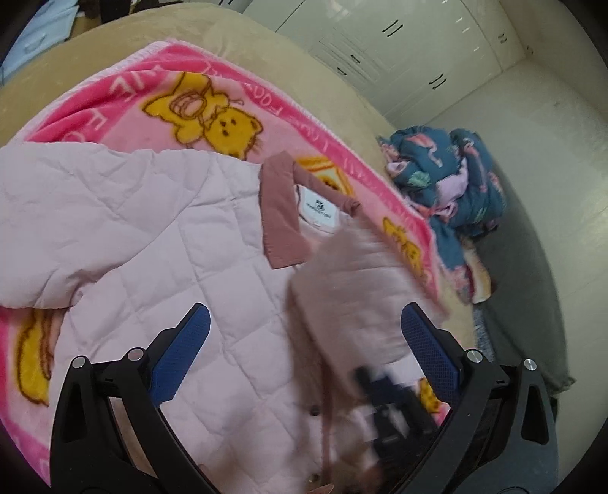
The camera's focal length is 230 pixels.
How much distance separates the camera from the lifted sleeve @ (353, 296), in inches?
Close to 9.0 in.
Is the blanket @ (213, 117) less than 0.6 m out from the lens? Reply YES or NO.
YES.
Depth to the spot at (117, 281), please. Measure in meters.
Roughly 0.150 m from the viewpoint.
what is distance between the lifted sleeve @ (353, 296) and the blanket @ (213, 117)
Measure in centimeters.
Estimated: 36.0 cm.
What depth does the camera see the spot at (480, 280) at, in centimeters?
Looks like 108.2 cm.
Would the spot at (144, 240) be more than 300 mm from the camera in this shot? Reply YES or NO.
NO.
